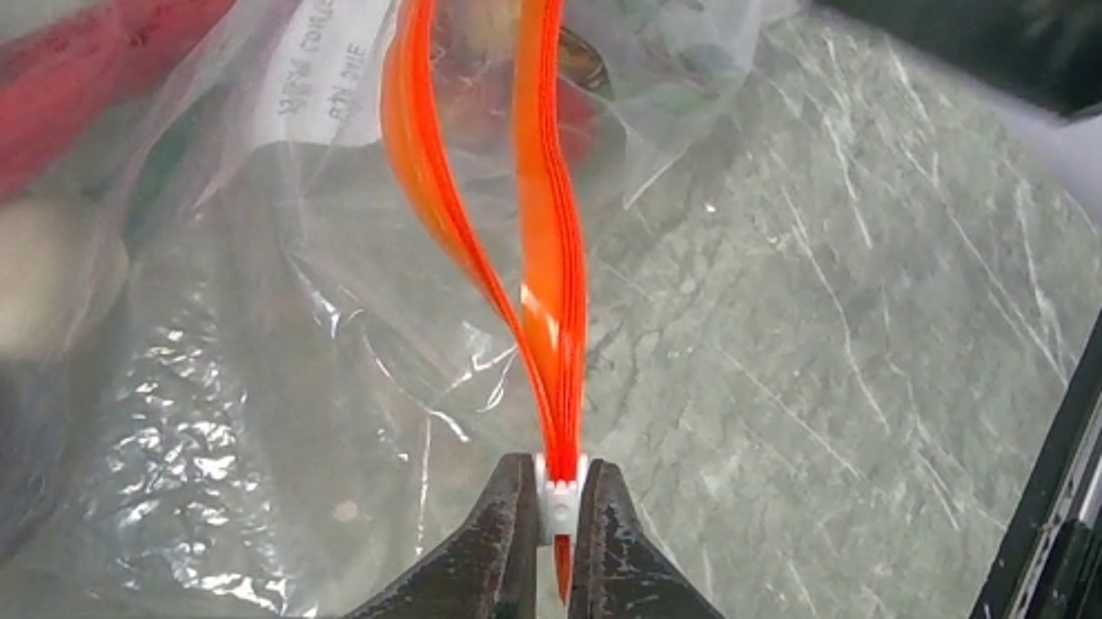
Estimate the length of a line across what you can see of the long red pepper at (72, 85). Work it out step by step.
True size ≈ 3.5 cm
Edge pixels: (34, 33), (94, 116)
Apparent size = √((94 - 34)² + (116 - 33)²) = 102 px
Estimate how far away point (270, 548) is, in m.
0.270
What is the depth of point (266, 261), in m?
0.304
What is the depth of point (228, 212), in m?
0.305
